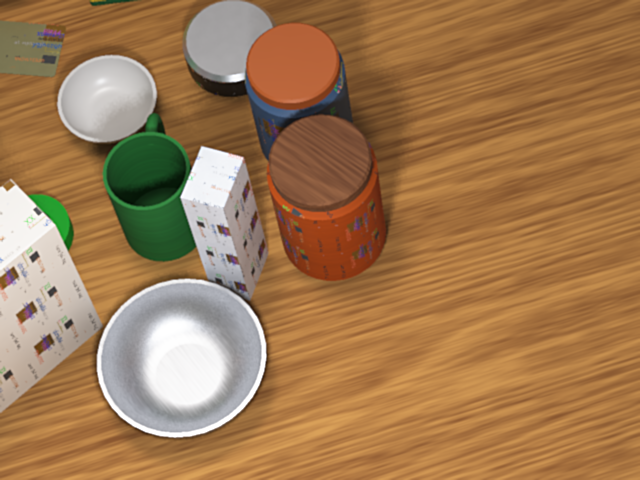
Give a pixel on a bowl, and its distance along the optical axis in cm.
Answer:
(181,358), 162.9 cm

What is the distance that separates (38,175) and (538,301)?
44.8 cm

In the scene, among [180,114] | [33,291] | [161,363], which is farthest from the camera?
[180,114]

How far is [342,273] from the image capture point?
1634 millimetres

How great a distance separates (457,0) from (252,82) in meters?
0.26

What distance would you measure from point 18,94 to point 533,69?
45.6 centimetres

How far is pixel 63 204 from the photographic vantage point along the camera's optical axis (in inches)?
67.19

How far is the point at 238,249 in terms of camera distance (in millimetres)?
1571

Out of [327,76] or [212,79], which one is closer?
[327,76]

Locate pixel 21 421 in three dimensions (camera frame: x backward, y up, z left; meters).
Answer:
(-1.621, -0.149, 0.245)

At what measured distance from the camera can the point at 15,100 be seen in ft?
5.76

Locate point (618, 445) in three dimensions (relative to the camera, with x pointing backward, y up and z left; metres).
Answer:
(-1.567, -0.163, -0.236)

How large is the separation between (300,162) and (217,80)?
197 mm

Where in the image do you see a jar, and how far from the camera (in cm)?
(327, 197), 152.9 cm

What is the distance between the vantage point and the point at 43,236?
1.48 m

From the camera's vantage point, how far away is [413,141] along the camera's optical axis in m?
1.70

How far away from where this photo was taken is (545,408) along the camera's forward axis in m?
1.59

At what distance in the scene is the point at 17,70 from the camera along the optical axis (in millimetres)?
1770
